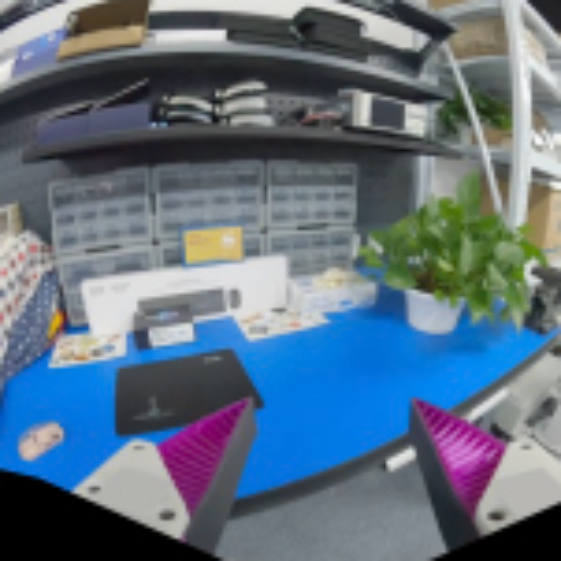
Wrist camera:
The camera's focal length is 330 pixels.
[request] How much deeper does pixel column 209, row 39 sit in the image than the potted green plant at column 469, row 254? Reply in plain English.
[reply] Looks like 96 millimetres.
[request] How much deeper does the blue table at column 339, row 377 sit in the image than pixel column 98, row 455? Reply in plain English.
[reply] Looks like 201 millimetres.
[request] How much deeper does pixel column 332, row 540 sit in the image than pixel column 417, row 265? Reply in plain English.
[reply] Looks like 200 millimetres.
[request] How much deeper does pixel column 306, row 180 sit in the image than the dark square mouse mat at column 180, row 391? Reply in plain English.
[reply] Looks like 312 millimetres.
[request] How much distance separates the camera from pixel column 425, row 221? Reply in plain English.
[reply] Close to 761 millimetres.
